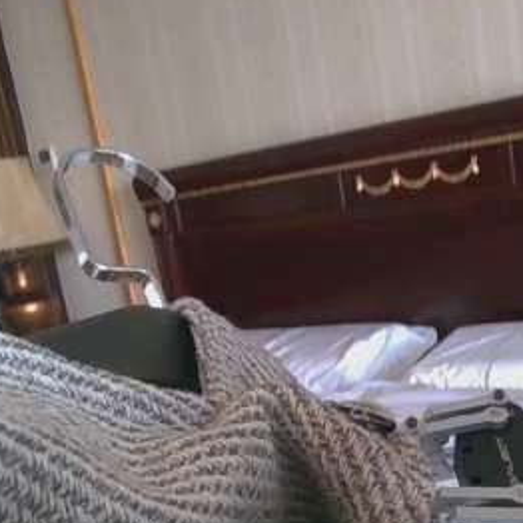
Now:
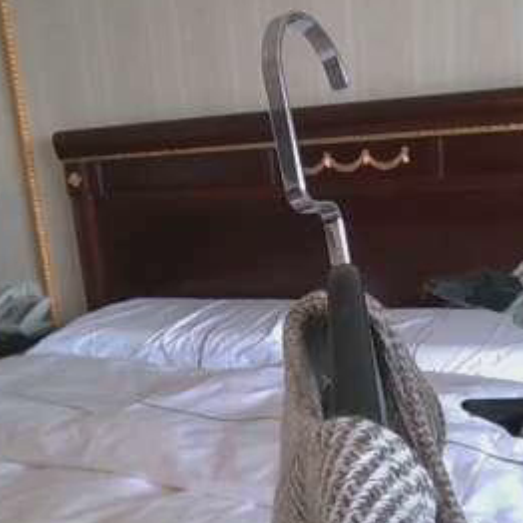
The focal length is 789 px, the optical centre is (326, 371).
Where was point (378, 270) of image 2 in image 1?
[458, 286]
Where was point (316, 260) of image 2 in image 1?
[392, 282]
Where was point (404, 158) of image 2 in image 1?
[473, 168]
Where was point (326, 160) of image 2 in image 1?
[394, 178]
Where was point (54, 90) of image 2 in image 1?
[134, 136]
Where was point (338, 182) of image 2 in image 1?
[408, 200]
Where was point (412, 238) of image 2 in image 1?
[488, 251]
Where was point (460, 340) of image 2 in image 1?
out of view
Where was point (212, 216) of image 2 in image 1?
[287, 245]
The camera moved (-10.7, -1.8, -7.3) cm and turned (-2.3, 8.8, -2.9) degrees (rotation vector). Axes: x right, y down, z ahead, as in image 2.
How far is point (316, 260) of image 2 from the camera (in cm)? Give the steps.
Match in image 1: (392, 282)
Lens distortion: small
With the camera's turn undone = (392, 282) rotated by (2.3, -8.8, 2.9) degrees = (276, 250)
Shift in x = 276 - 316 = -40 px
Pixels from centre = 276 - 326 = -50 px
Depth = (focal length × move right - pixels from centre × move ahead) / shift = (789 × (-10.7) - (-50) × (-7.3)) / (-40) = (-8442.3 - 365) / (-40) = -8807.3 / (-40) = 220.2 cm
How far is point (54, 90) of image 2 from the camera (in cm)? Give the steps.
Match in image 1: (134, 136)
Lens distortion: small
With the camera's turn undone = (134, 136) rotated by (2.3, -8.8, 2.9) degrees = (10, 75)
Shift in x = 10 - 54 = -44 px
Pixels from centre = 10 - 326 = -316 px
Depth = (focal length × move right - pixels from centre × move ahead) / shift = (789 × (-10.7) - (-316) × (-7.3)) / (-44) = (-8442.3 - 2306.8) / (-44) = -10749.1 / (-44) = 244.3 cm
